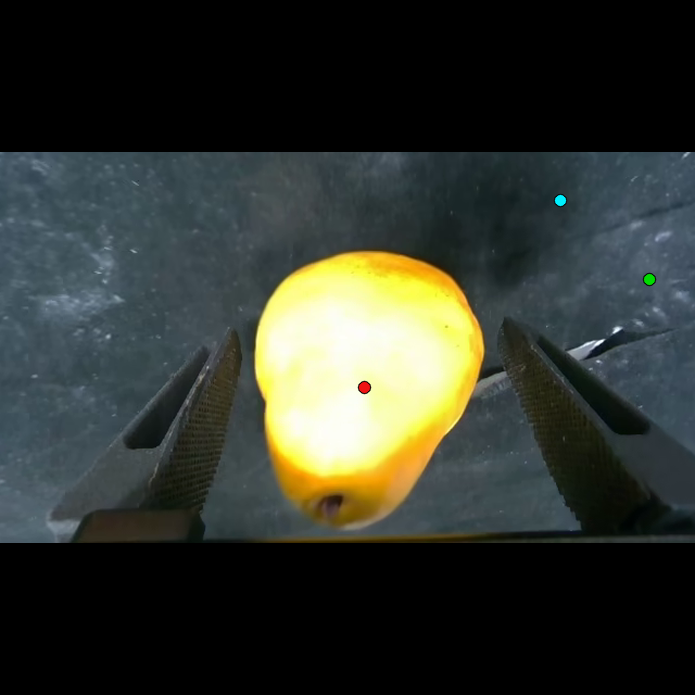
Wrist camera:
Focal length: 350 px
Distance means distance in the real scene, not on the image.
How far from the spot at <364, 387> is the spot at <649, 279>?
Looks like 14.4cm.
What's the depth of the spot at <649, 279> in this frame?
14.1cm or so.
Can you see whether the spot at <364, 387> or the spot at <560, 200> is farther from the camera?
Probably the spot at <560, 200>.
